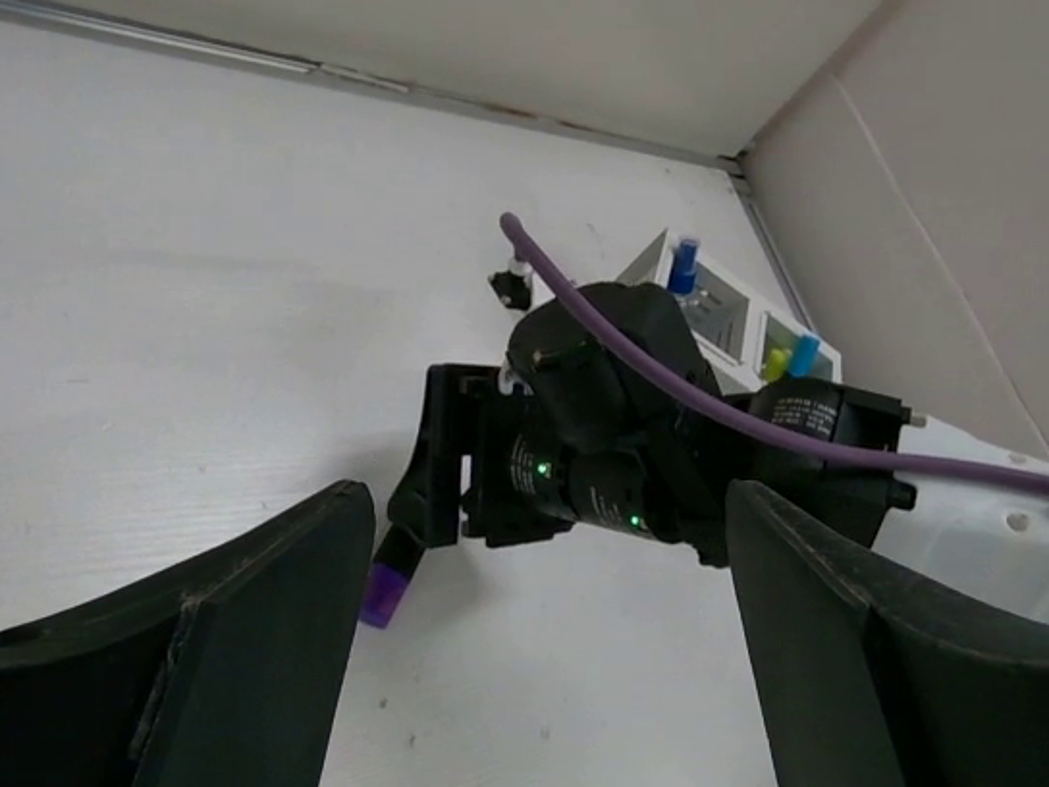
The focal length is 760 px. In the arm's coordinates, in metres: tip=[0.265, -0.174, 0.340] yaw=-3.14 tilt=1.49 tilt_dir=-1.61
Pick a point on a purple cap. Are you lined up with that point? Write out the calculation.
Purple cap: pixel (384, 589)
Spot straight below the gripper: (227, 751)
Offset right in the picture ≈ 0.064 m
Offset up in the picture ≈ 0.093 m
Picture right, in the arm's axes = (cos(yaw), sin(yaw)) = (cos(-3.14), sin(-3.14)) = (-1.000, -0.002)
Picture up, in the arm's axes = (-sin(yaw), cos(yaw)) = (0.002, -1.000)
Move = offset right × picture right + offset up × picture up = 0.064 × (-1.000, -0.002) + 0.093 × (0.002, -1.000) = (-0.064, -0.093) m
Goal = tip + move = (0.265, -0.174) + (-0.064, -0.093) = (0.201, -0.267) m
Distance to move = √((-0.064)² + (-0.093)²) = 0.113 m
Lined up (within 0.02 m)? 0.113 ≥ 0.02, so no
